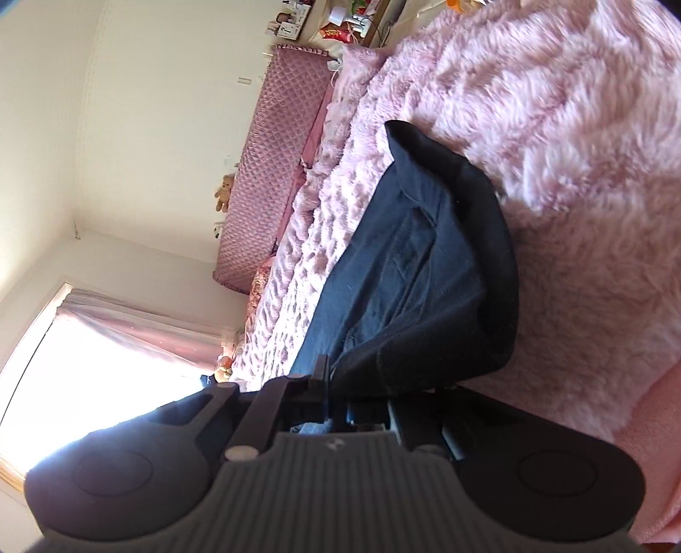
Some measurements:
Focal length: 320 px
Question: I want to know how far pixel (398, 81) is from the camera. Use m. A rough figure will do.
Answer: 0.4 m

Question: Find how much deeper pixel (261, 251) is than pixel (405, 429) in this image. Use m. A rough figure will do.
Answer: 2.4 m

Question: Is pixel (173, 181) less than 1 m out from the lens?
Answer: no

